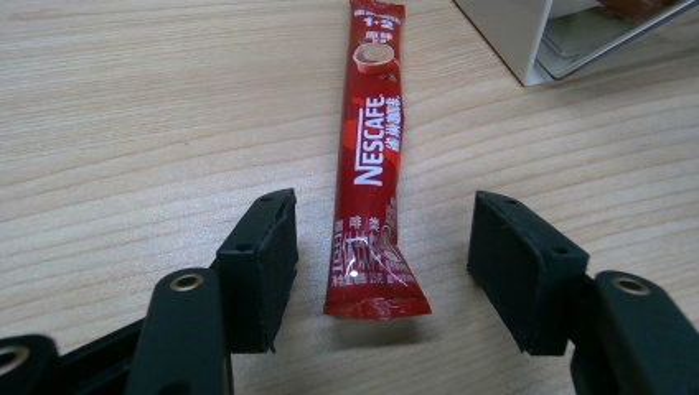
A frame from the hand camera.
Need the farther of the spot at pixel (620, 208) and the spot at pixel (150, 20) from the camera.
Answer:
The spot at pixel (150, 20), by depth.
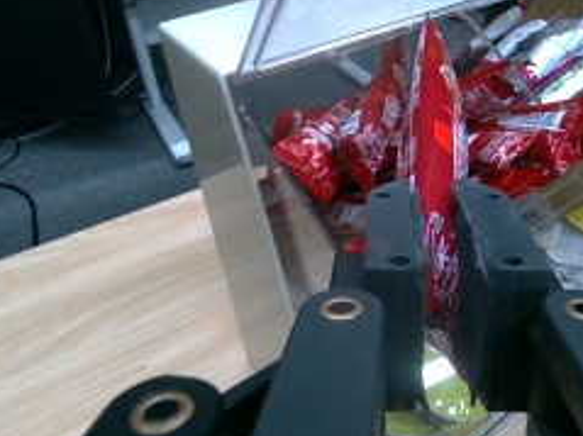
Need the farther of the spot at pixel (103, 242) and the spot at pixel (140, 15) from the camera.
Answer:
The spot at pixel (140, 15), by depth.
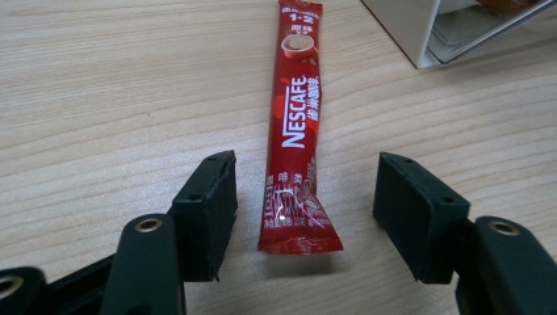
Need the farther of the spot at pixel (449, 135) and the spot at pixel (201, 177) from the camera.
Answer:
The spot at pixel (449, 135), by depth.
